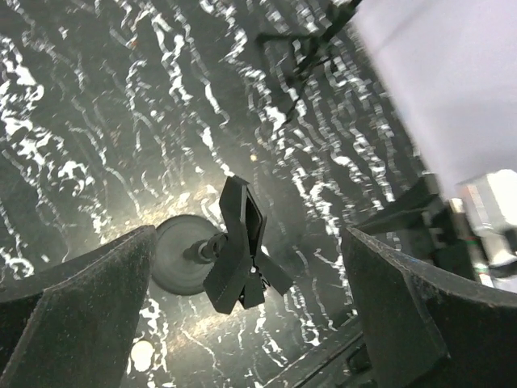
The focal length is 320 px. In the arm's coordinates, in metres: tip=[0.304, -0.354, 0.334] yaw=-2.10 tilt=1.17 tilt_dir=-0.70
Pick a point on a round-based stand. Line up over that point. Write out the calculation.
Round-based stand: at (180, 275)
Going straight down, the gripper lands at: (218, 245)
Offset right in the picture ≈ 0.019 m (measured in the arm's xy plane; from this camera angle, the point appears left of the landing spot)
Offset up in the picture ≈ -0.013 m
Picture right, in the arm's axes = (cos(yaw), sin(yaw)) = (cos(-2.10), sin(-2.10)) = (-0.505, -0.863)
Picture up, in the arm's axes = (-sin(yaw), cos(yaw)) = (0.863, -0.505)
Move = offset right × picture right + offset up × picture up = 0.019 × (-0.505, -0.863) + (-0.013) × (0.863, -0.505) = (-0.021, -0.010) m
Goal = tip + move = (0.304, -0.354) + (-0.021, -0.010) = (0.283, -0.364) m
Length of the move = √((-0.021)² + (-0.010)²) = 0.023 m
Already lined up (within 0.02 m)? 0.023 ≥ 0.02, so no
